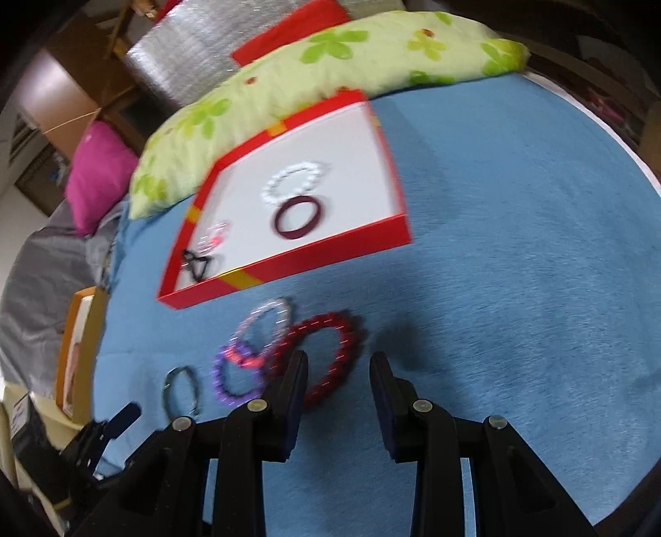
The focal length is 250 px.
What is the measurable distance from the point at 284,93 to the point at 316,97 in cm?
4.7

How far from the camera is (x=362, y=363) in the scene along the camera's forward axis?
14.6 centimetres

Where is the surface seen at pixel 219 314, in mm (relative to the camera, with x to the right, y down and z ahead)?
(-107, 22, 218)

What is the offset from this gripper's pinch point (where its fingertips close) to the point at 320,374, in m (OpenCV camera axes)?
(-0.010, 0.016, 0.024)

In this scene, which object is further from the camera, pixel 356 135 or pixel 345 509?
pixel 356 135

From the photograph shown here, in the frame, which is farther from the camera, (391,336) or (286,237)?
(286,237)

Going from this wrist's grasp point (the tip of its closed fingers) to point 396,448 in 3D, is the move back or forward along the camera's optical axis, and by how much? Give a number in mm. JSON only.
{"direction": "back", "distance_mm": 62}

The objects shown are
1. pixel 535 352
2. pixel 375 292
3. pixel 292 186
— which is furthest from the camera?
pixel 292 186

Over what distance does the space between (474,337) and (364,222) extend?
0.379ft

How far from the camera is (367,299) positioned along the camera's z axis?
163mm

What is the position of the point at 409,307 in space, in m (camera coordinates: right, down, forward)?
(0.045, 0.010, 0.149)

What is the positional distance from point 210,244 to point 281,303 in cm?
15.2

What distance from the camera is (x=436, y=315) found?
13.9 cm

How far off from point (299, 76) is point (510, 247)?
0.334 meters

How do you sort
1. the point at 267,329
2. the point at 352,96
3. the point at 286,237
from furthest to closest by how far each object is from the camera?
the point at 352,96
the point at 286,237
the point at 267,329

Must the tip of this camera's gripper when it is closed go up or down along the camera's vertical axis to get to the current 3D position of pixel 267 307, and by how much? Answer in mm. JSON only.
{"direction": "up", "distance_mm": 24}

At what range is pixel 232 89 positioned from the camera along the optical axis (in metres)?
0.281

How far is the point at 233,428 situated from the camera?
0.065 m

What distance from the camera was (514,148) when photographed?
0.163 meters

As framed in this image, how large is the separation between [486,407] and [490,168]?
0.183m

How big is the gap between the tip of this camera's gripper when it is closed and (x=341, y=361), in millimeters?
20

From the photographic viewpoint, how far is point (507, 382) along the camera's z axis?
106mm

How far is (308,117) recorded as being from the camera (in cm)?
30.2

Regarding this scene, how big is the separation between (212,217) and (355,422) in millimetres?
306

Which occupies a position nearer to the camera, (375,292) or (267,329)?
(375,292)

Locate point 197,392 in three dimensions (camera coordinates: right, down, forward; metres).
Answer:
(-0.125, 0.092, 0.194)

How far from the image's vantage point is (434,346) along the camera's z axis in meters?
0.132
